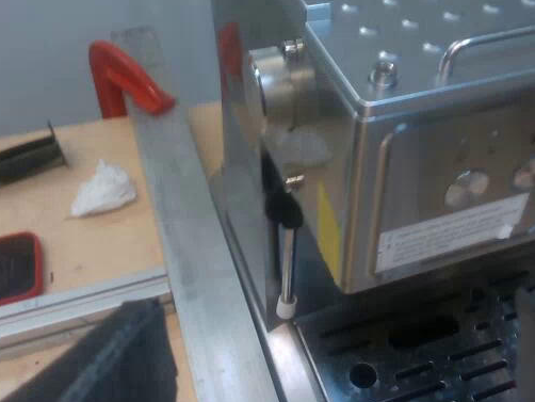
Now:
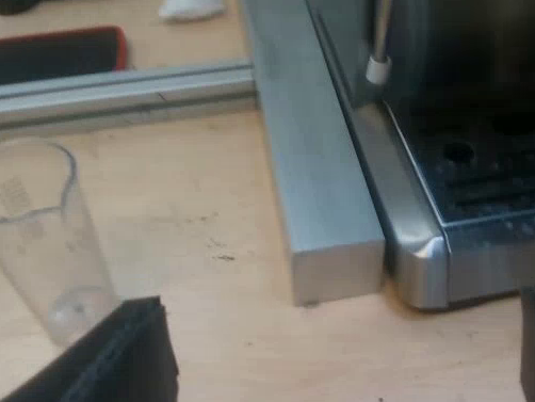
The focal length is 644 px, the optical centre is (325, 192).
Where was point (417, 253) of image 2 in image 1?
out of view
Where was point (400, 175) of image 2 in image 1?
out of view
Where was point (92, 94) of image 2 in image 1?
[14, 327]
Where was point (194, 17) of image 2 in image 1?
[107, 209]
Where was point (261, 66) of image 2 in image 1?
[178, 285]
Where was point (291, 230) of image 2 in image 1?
out of view
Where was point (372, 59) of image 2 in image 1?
[280, 300]
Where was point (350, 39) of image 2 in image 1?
[259, 268]
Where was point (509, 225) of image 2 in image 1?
out of view
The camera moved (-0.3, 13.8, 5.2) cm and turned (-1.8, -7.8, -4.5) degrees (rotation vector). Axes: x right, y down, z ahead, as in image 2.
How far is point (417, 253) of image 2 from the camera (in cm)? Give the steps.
In image 1: out of view, so can't triangulate
Estimated depth: about 34.0 cm
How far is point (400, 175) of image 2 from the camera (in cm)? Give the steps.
In image 1: out of view, so can't triangulate
Estimated depth: about 37.5 cm
